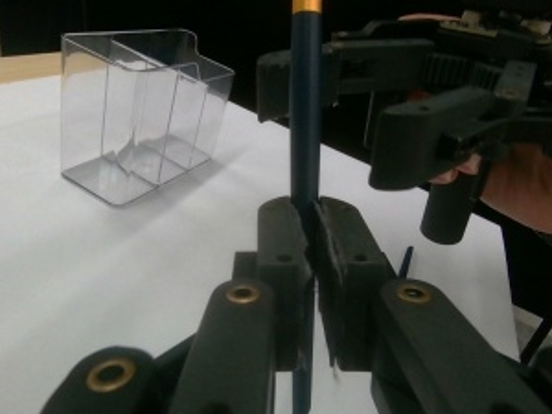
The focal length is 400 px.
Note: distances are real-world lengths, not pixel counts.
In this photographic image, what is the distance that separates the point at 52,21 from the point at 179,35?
1.09 metres

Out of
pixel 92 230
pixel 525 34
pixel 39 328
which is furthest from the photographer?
pixel 92 230

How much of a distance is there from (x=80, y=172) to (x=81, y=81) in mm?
67

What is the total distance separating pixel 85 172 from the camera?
27.8cm

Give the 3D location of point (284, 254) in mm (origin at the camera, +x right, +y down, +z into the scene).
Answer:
(1, 8, 70)

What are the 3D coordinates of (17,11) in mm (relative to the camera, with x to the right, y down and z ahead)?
(-730, -551, 1103)

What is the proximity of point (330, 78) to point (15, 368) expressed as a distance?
0.19 meters

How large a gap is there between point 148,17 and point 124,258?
1026mm

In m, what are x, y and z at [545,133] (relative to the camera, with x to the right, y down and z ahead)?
(0.094, -0.026, 0.140)

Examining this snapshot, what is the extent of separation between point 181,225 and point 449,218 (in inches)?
6.92

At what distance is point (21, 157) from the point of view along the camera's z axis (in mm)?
291

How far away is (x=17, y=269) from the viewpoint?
21.3 cm

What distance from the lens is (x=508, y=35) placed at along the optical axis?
0.484ft

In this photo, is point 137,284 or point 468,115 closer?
point 468,115

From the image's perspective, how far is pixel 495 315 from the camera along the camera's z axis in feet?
1.04

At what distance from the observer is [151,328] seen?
0.21m

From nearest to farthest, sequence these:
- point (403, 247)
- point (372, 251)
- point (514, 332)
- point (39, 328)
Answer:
point (372, 251), point (39, 328), point (514, 332), point (403, 247)

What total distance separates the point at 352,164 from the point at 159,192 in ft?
0.80

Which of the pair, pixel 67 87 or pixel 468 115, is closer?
pixel 468 115

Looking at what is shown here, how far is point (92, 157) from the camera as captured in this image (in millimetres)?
270

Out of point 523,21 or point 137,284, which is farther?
point 137,284

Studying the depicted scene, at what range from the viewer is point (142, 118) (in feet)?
0.83

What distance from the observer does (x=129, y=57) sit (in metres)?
0.27
